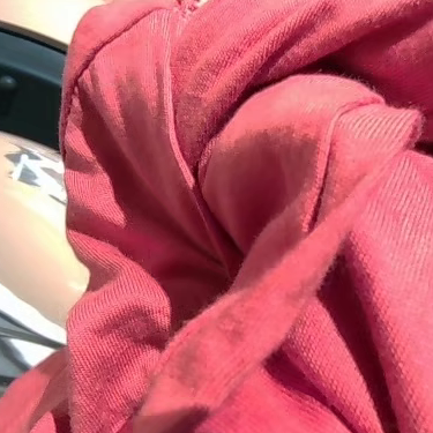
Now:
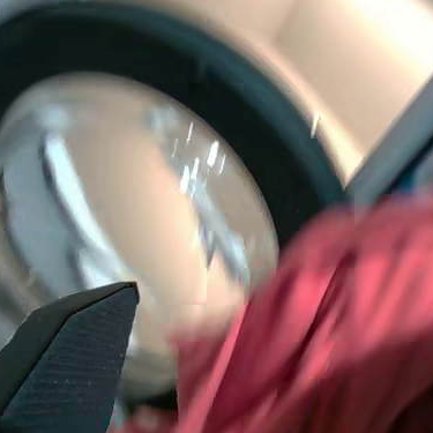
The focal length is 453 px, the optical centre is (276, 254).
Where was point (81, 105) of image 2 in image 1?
out of view
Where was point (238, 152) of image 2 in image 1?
hidden
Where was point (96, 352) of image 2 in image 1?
on the gripper
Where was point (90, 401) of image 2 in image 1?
on the gripper
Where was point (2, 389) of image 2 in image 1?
on the gripper
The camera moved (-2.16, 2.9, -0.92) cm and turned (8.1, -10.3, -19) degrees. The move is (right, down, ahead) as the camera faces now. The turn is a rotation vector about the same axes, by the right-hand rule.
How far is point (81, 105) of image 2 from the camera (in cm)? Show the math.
Match in image 1: out of view, so can't triangulate
Depth by eye ≈ 32.8 cm
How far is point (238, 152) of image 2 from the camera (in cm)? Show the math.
Match in image 1: hidden, so can't triangulate
Depth by eye ≈ 32.9 cm
